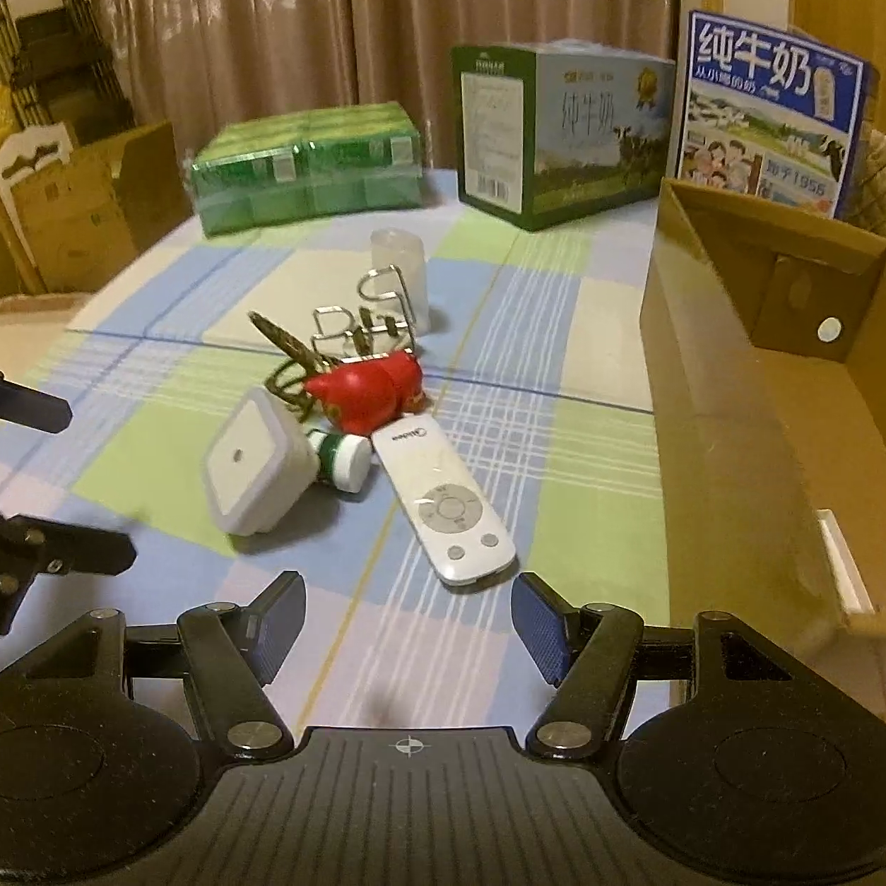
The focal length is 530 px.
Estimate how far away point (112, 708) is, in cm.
5.5
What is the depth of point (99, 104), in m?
1.356
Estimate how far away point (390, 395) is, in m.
0.317
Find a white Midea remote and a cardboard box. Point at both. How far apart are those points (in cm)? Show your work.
White Midea remote: pixel (466, 542), depth ≈ 25.4 cm
Cardboard box: pixel (781, 424), depth ≈ 13.4 cm
Offset in the image plane ≈ 10.1 cm
Depth offset = 25.4 - 13.4 = 12.0 cm
Total distance = √(offset in the image plane² + depth offset²) = √(10.1² + 12.0²) = 15.7 cm
